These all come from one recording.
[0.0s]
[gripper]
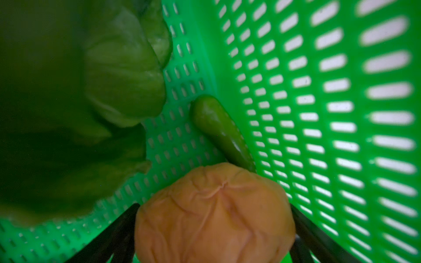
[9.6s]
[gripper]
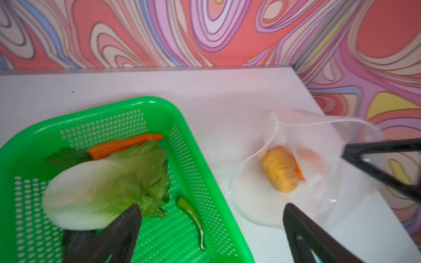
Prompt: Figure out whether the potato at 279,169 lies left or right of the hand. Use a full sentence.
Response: Measured against the claw, the potato at 279,169 lies right.

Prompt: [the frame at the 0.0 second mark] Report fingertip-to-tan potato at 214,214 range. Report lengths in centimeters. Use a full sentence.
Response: From the fingertips, the distance to the tan potato at 214,214 comes to 3.1cm.

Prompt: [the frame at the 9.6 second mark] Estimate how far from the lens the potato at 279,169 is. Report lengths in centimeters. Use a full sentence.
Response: The range from the camera to the potato at 279,169 is 31.1cm.

